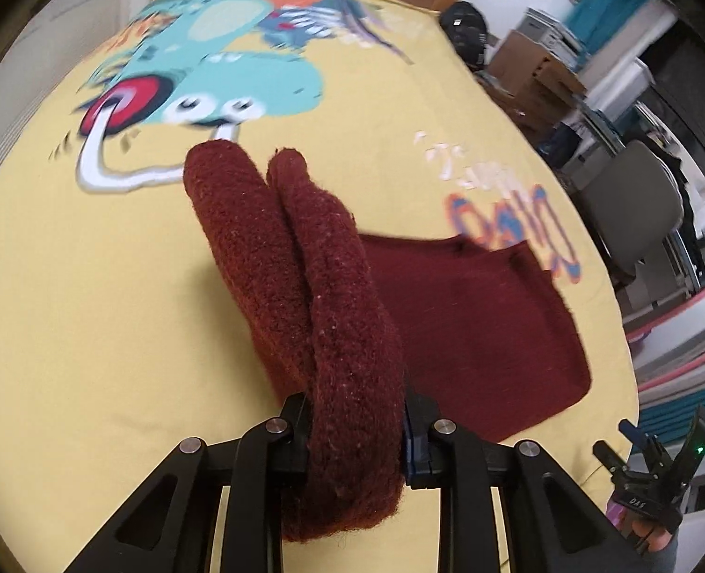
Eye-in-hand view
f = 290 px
Between the spot at pixel (485, 260) and the spot at pixel (445, 340), which is further from where the shot was taken? Reply in plain English.
Answer: Of the spot at pixel (445, 340) and the spot at pixel (485, 260), the one sitting further away is the spot at pixel (485, 260).
What depth would a depth sensor at the camera report for the spot at pixel (225, 315)? (in cm) Reply in plain English.
Answer: The camera's distance to the spot at pixel (225, 315) comes out to 24.1 centimetres.
For this image, determine the depth of the spot at pixel (550, 311). (in cm) Reply in plain English.
Answer: Looking through the camera, the spot at pixel (550, 311) is about 32.6 centimetres away.
Along the viewing direction, how far away is the spot at pixel (416, 184)? (in cm) Reply in plain English.
Answer: As far as I can tell, the spot at pixel (416, 184) is 39.0 centimetres from the camera.
Estimate how far the spot at pixel (225, 315) lies from the spot at pixel (417, 93) in the physical scene. (in cm) Reply in plain English.
Answer: The 3D distance between the spot at pixel (417, 93) and the spot at pixel (225, 315) comes to 64.2 centimetres.
What is the depth value of the spot at pixel (217, 274)? (in cm) Reply in plain English.
Answer: The spot at pixel (217, 274) sits 25.4 centimetres from the camera.
How far are the spot at pixel (550, 311) and the spot at pixel (445, 340) from each other? (in cm) Reply in plain English.
Answer: Between the spot at pixel (550, 311) and the spot at pixel (445, 340), the distance is 19.3 centimetres.
